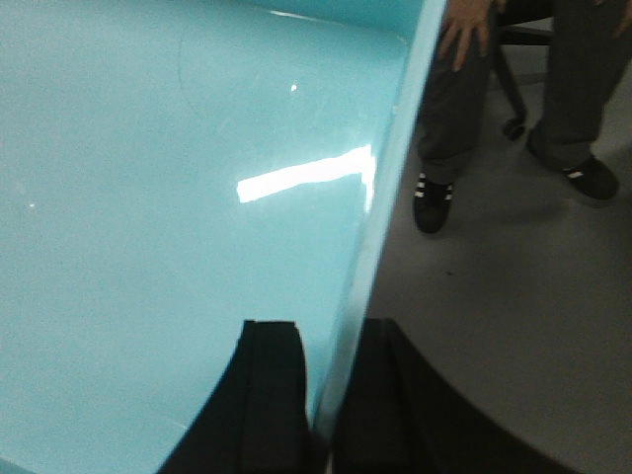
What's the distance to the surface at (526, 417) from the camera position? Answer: around 107.4 centimetres
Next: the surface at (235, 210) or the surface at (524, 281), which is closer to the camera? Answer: the surface at (235, 210)
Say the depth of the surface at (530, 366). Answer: around 111.5 centimetres
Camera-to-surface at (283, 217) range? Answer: around 19.5 centimetres
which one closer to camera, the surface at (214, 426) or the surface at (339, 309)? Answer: the surface at (214, 426)
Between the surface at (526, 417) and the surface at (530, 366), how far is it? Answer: around 10.9 centimetres
